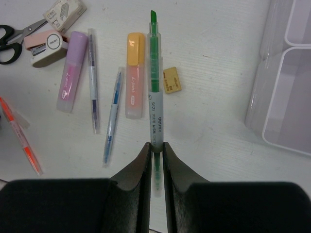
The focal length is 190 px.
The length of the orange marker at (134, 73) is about 12 cm.
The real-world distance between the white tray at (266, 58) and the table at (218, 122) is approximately 10 cm.
